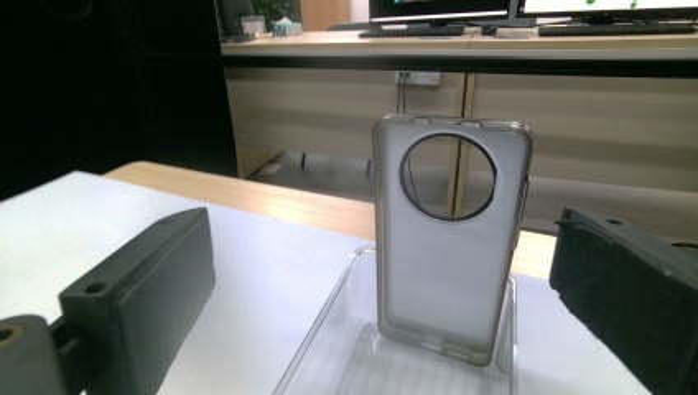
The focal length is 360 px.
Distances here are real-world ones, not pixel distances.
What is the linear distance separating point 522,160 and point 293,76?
1.454 meters

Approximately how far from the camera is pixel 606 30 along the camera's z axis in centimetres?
112.2

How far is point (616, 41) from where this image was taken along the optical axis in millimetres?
1049

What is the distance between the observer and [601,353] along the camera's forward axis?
241mm

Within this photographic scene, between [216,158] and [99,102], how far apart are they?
0.455 metres

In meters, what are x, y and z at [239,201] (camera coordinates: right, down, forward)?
(-0.151, 0.005, 0.499)

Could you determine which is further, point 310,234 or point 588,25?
point 588,25

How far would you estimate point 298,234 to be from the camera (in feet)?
1.261

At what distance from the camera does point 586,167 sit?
126.4 cm

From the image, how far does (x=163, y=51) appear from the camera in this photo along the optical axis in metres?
1.226

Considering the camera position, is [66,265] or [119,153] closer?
[66,265]

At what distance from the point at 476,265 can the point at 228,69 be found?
64.78 inches

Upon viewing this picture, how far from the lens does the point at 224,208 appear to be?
0.441 metres

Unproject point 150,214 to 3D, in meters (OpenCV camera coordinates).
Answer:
(-0.242, 0.021, 0.437)

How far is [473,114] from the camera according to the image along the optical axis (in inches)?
52.02

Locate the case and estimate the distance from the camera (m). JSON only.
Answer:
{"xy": [448, 247], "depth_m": 0.211}

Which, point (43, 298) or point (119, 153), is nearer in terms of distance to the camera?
point (43, 298)

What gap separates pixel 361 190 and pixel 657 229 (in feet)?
4.235
